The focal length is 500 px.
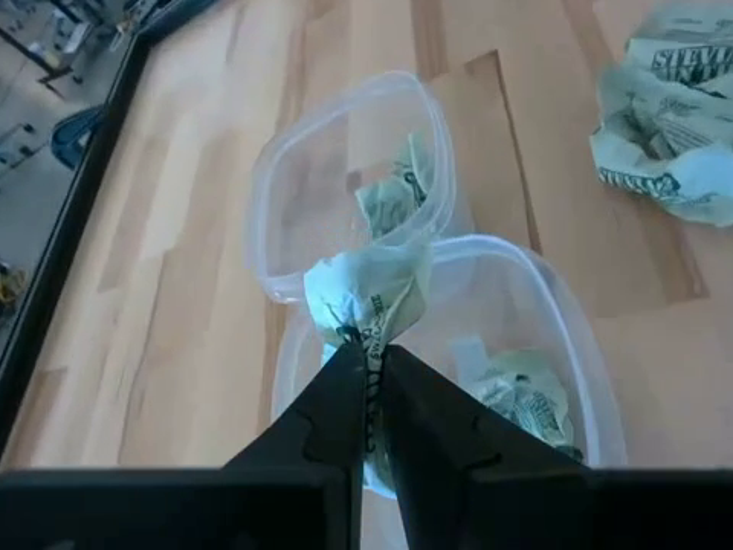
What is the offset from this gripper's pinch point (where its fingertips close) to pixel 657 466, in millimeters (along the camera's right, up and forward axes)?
(81, -34, 36)

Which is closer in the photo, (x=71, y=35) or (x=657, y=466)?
(x=657, y=466)

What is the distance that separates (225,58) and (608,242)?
0.362 meters

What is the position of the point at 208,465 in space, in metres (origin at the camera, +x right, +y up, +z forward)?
(-0.073, -0.088, 0.221)

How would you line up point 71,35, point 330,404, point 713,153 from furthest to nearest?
1. point 71,35
2. point 713,153
3. point 330,404

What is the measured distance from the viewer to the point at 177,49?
0.491 meters

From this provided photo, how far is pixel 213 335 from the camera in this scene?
0.856 ft

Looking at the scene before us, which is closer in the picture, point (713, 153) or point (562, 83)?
point (713, 153)

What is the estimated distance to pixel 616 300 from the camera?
0.168 metres

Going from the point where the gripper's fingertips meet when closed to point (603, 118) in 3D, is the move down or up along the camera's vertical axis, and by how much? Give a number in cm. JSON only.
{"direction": "up", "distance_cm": 7.7}

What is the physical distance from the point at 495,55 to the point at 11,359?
1.235 feet

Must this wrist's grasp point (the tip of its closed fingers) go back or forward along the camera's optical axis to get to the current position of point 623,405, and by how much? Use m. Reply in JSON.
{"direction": "forward", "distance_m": 0.043}

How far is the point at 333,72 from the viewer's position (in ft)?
1.050

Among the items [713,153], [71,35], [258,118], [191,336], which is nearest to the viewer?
[713,153]

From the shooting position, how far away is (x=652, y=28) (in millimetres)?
205

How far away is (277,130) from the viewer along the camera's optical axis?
0.323 meters

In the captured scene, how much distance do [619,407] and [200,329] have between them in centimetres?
20.4

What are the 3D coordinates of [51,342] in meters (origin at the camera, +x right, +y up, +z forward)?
(-0.235, -0.051, 0.348)

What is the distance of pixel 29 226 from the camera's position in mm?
2882

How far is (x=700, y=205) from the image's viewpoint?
0.156 meters

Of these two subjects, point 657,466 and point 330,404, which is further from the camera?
point 657,466

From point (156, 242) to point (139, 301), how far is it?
0.154ft

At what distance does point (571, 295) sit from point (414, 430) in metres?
0.119

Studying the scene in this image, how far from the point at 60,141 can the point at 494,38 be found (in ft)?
1.411

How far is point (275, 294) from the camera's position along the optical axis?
0.173 metres

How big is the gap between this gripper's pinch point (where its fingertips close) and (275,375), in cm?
12.7

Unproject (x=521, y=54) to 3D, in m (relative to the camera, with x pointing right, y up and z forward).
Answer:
(0.074, 0.106, 0.243)
